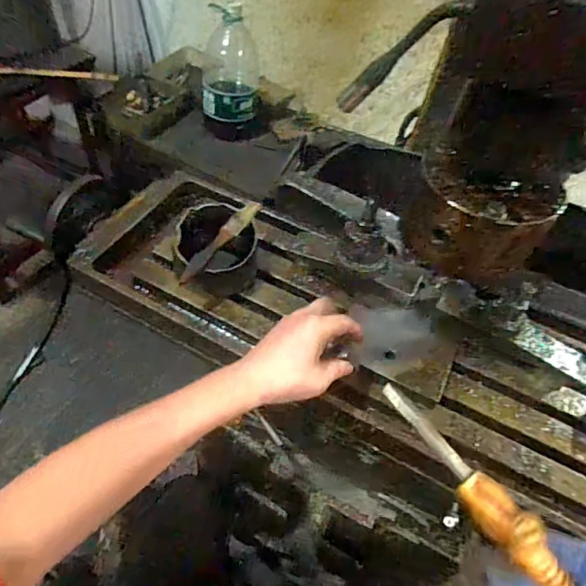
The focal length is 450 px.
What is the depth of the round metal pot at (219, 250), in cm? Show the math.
Edges: (217, 203), (218, 295)
Actual size: about 11.5 cm
Size in pixels = sqrt((218 - 217)^2 + (295 - 203)^2) = 92 px
Depth = focal length * actual size / size in pixels = 450 * 11.5 / 92 = 56.2 cm
